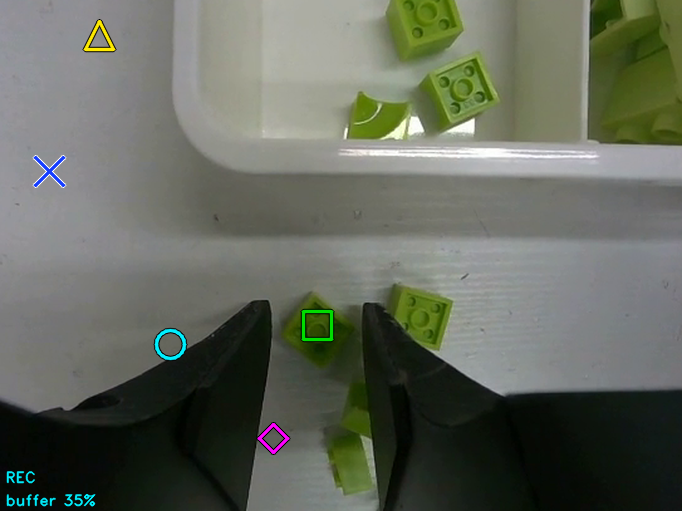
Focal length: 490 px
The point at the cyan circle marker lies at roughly 15cm from the camera.
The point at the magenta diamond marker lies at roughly 16cm from the camera.
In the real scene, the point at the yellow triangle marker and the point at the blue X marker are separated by 4cm, point to point.
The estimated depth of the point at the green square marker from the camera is 15cm.
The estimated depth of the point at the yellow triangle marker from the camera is 15cm.
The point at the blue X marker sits 15cm from the camera.
